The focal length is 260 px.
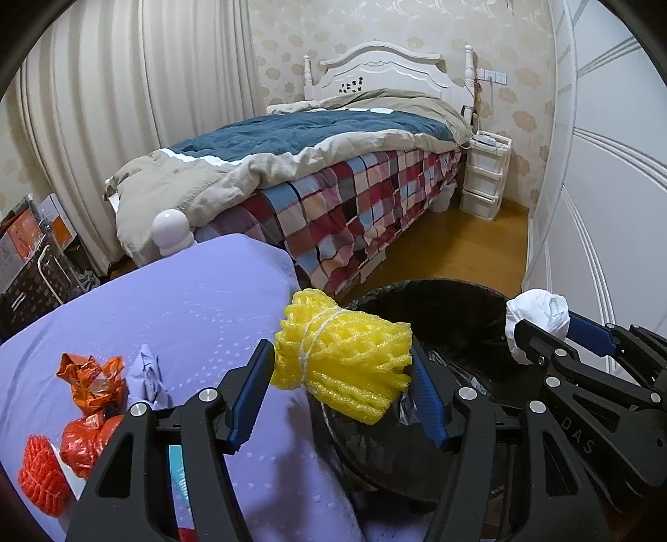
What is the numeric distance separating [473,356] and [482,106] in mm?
1888

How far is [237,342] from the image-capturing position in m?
0.178

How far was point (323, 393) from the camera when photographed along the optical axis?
4.02 inches

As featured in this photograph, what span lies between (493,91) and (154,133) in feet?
7.988

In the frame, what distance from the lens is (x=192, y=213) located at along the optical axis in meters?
0.343

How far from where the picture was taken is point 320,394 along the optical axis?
0.339 ft

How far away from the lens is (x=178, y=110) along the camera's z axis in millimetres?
1354

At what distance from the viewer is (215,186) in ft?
1.202

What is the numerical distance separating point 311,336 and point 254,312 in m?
0.113

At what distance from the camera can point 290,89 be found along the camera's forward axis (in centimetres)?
201.6

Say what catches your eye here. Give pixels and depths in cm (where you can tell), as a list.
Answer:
- purple-covered table (188, 308): 20.9 cm
- black-lined trash bin (438, 300): 32.4 cm
- purple crumpled paper (148, 375): 13.3 cm
- orange foam net (42, 475)

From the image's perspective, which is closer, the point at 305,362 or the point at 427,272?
the point at 305,362

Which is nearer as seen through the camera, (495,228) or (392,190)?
(392,190)

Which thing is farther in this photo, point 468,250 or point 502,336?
point 468,250

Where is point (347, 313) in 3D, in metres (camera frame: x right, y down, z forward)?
(0.005, 0.015, 0.113)

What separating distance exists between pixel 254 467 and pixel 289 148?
1.839ft

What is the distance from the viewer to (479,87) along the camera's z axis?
1226 mm

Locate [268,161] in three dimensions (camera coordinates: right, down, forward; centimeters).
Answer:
(-12.7, -22.2, 43.0)
